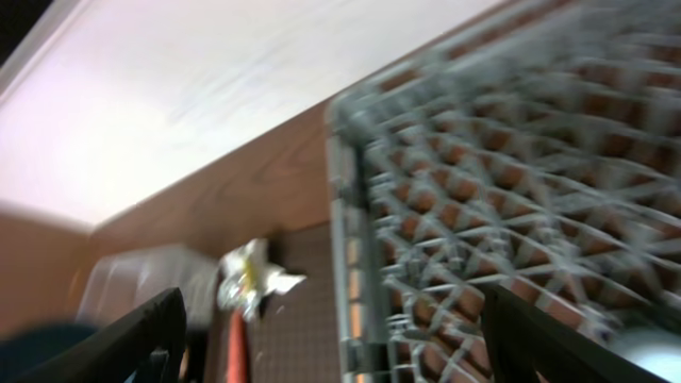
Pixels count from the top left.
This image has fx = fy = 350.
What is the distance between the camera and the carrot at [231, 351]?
The distance between the lens and the carrot at [231, 351] is 526 millimeters.
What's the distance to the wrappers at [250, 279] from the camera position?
The camera is separated from the wrappers at [250, 279] by 523 millimeters.
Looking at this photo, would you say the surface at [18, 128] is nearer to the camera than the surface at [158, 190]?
Yes
